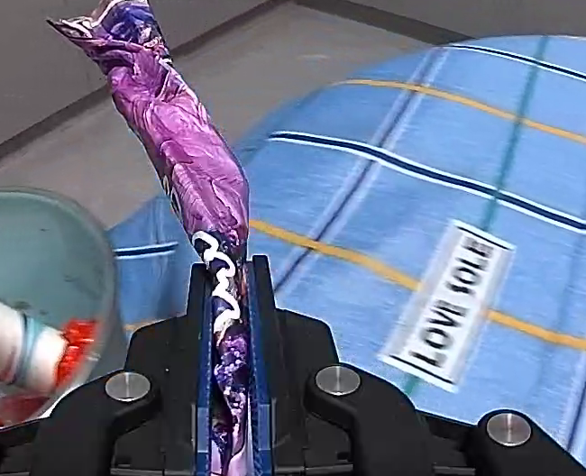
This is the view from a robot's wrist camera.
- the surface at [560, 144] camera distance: 33.6 centimeters
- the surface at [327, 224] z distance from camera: 30.0 centimeters
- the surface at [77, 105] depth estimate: 140.1 centimeters
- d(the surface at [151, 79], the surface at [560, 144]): 28.8 centimeters
